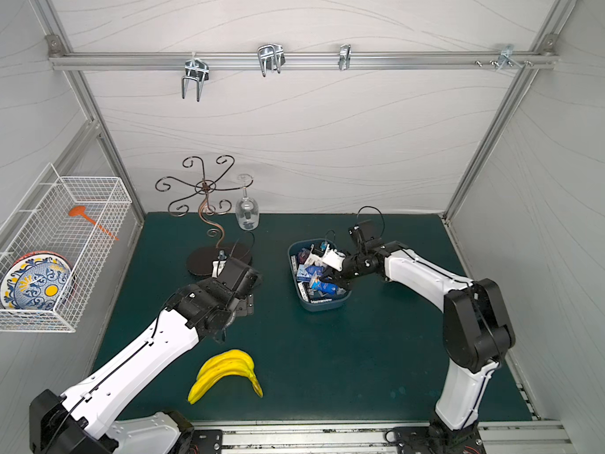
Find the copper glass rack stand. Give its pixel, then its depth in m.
(207, 188), 0.867 m
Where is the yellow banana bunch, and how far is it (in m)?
(233, 362), 0.822 m
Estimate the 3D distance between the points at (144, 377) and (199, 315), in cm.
11.0
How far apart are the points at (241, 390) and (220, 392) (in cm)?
5.4
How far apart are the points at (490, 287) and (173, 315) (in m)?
0.511
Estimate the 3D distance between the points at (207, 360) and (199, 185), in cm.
45.9
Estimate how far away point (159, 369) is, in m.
0.473
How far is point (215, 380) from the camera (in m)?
0.831
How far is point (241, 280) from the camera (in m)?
0.584
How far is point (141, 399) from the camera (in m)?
0.458
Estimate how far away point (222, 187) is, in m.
0.863
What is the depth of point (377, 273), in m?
0.716
